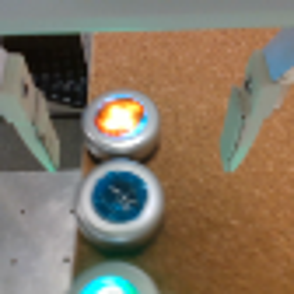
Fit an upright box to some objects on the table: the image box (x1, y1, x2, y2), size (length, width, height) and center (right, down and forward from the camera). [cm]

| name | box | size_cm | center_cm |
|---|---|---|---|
| round silver metal container | [77, 158, 164, 248] | [6.6, 6.2, 4.1] | [-1.9, 4.8, 28.8] |
| round silver metal container | [80, 91, 161, 161] | [6.7, 6.1, 3.8] | [-2.2, -1.3, 32.7] |

